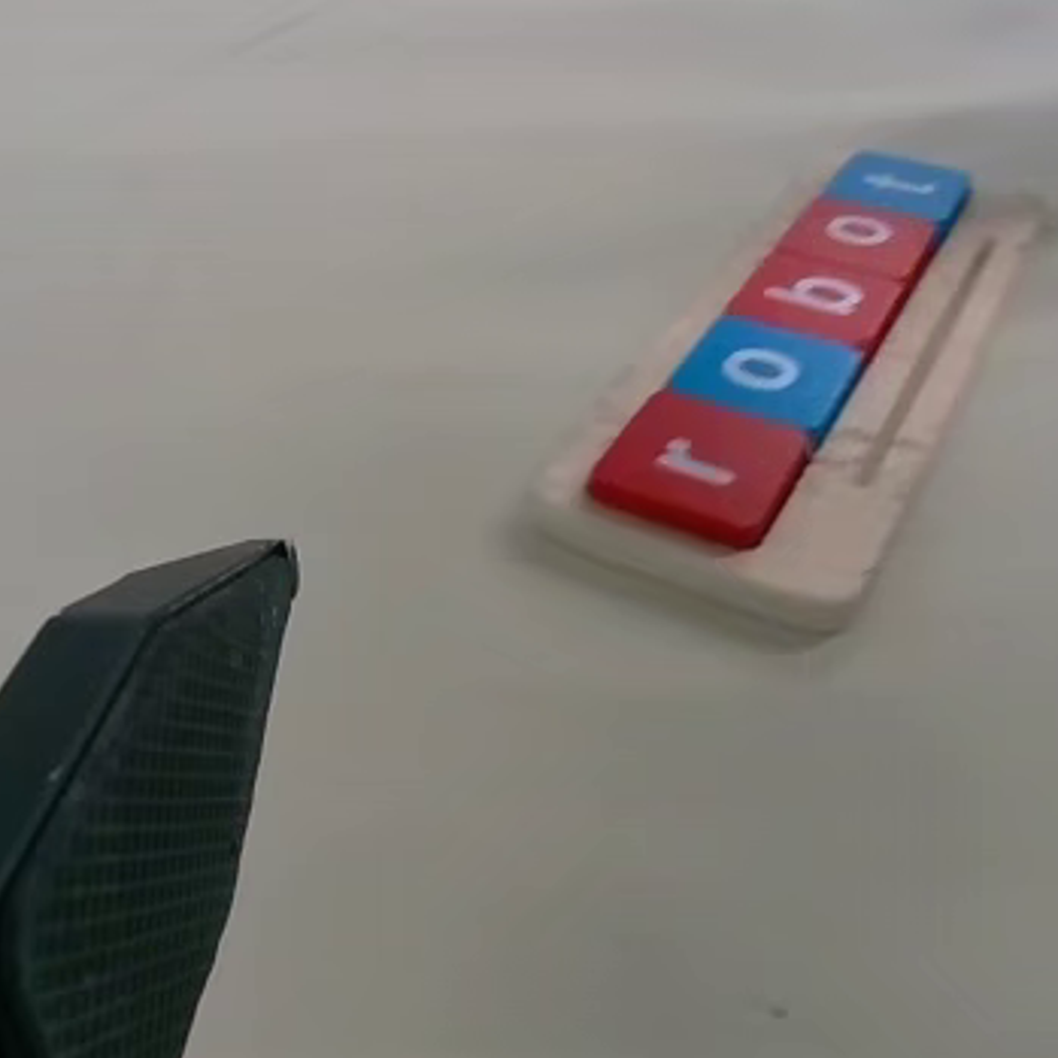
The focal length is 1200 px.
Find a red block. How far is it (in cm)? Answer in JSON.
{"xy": [701, 471], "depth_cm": 21.1}
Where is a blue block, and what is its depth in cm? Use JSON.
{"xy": [756, 371], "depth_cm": 23.6}
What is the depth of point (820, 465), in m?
0.221
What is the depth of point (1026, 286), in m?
0.286
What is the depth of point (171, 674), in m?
0.073
